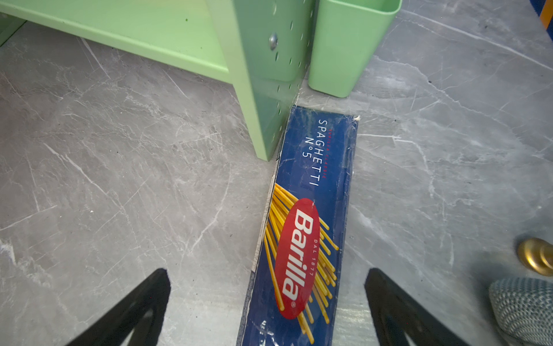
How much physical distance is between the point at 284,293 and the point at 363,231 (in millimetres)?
101

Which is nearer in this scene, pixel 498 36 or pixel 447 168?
pixel 447 168

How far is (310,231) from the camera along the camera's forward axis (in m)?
0.159

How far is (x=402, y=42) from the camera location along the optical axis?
0.881 feet

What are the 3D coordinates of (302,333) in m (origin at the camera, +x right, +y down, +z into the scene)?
(0.023, 0.109, 0.136)

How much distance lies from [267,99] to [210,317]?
18.9cm

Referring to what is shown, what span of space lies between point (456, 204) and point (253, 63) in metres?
0.236

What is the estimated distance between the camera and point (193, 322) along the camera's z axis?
0.179m

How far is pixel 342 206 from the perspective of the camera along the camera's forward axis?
17.3cm

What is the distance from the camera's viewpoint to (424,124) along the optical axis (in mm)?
227

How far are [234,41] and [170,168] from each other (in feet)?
0.603

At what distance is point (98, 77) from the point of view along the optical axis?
0.285 m

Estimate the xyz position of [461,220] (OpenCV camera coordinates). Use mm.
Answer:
(189, 50, 191)

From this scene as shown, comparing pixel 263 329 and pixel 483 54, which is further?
pixel 483 54

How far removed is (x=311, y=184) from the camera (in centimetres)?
17.4

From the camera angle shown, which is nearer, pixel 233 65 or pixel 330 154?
pixel 233 65

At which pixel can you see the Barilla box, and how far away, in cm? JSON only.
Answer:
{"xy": [323, 167], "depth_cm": 18.0}

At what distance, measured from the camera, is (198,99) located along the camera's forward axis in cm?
26.0
